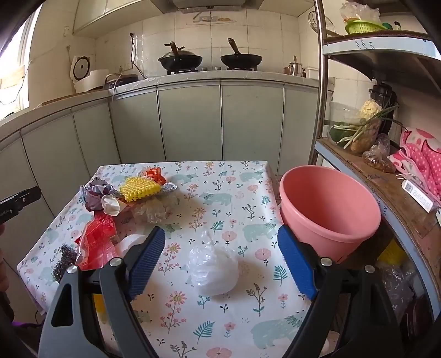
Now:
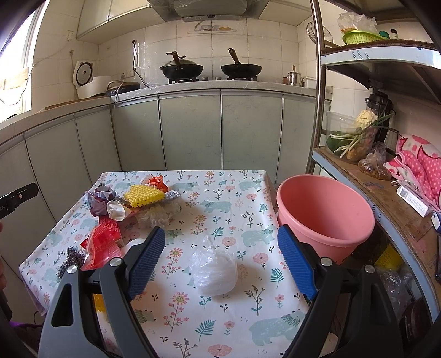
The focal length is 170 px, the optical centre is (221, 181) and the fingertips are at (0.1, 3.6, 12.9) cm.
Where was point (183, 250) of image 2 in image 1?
[181, 246]
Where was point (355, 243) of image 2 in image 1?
[361, 239]
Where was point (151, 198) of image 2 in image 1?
[146, 191]
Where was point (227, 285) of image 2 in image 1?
[227, 284]
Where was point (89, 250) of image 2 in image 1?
[83, 247]
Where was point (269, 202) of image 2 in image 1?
[271, 194]
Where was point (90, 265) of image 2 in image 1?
[84, 263]
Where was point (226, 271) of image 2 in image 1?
[226, 270]
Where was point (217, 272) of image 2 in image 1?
[215, 270]
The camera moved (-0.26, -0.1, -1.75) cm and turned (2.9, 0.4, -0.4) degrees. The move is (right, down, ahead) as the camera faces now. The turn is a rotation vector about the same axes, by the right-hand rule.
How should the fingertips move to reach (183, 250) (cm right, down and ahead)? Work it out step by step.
Same point in image 1: (181, 246)
Lens distortion: small
With the camera's turn undone = (181, 246) rotated by (-2.9, -0.4, 0.4) degrees = (178, 256)
Shift in y = 256 − 250 = 6 px, too small to triangulate
Estimated depth ≈ 25.2 cm
Right of the camera ≈ -6.0 cm
Down from the camera ≈ 11.0 cm
Offset = (right, down, depth) − fingertips = (-6.0, 11.0, 25.2) − (0.1, 3.6, 12.9) = (-6.1, 7.4, 12.3) cm
Would closing now pinch that exact spot? no
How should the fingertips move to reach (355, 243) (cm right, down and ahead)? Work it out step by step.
Same point in image 1: (361, 239)
Lens distortion: too large to triangulate
Estimated depth ≈ 19.3 cm
Right of the camera ≈ 21.4 cm
Down from the camera ≈ 9.9 cm
Offset = (right, down, depth) − fingertips = (21.4, 9.9, 19.3) − (0.1, 3.6, 12.9) = (21.3, 6.3, 6.4) cm
Would closing now pinch that exact spot? no
